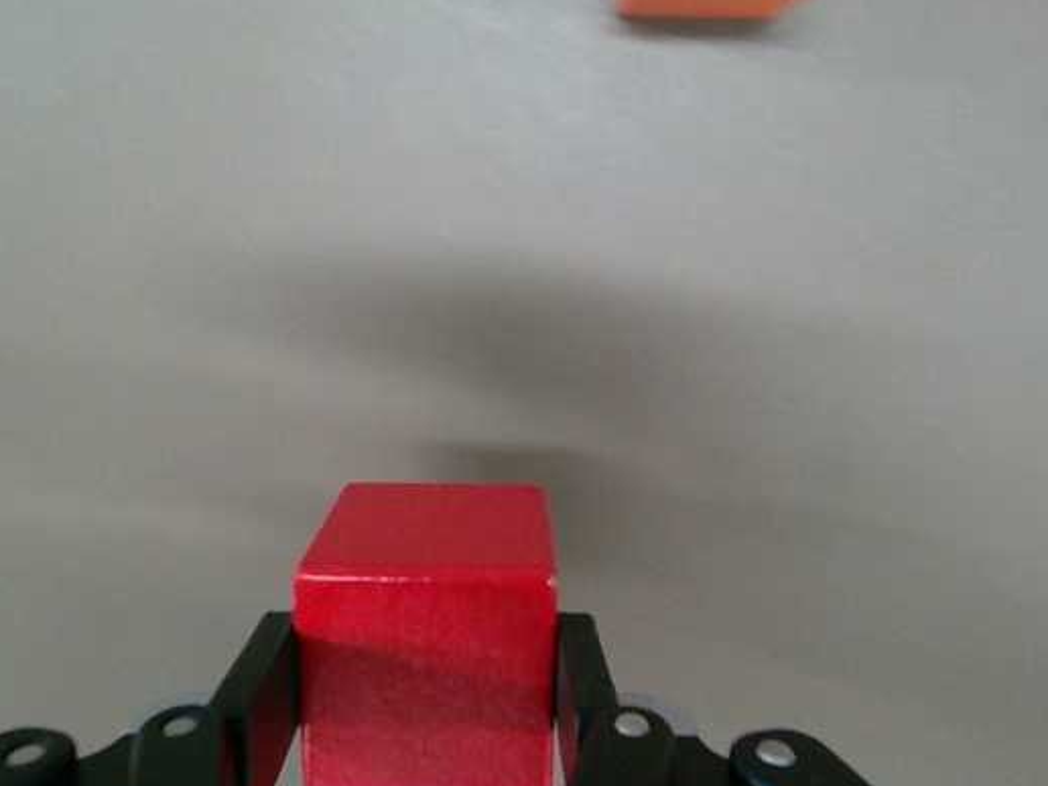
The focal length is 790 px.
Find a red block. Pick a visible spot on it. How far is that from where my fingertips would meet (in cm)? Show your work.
Where the fingertips would meet: pixel (426, 655), depth ≈ 16.4 cm
Red block: pixel (425, 644), depth ≈ 14.4 cm
Forward = object depth − fingertip depth = 14.4 − 16.4 = -2.0 cm
Right of the fingertips ≈ 0.1 cm
Down from the fingertips ≈ -1.0 cm
Distance = √(forward² + right² + down²) = √((-2.0)² + 0.1² + (-1.0)²) = 2.2 cm
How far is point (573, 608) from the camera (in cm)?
29.2
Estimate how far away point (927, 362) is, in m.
0.262
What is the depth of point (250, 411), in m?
0.284
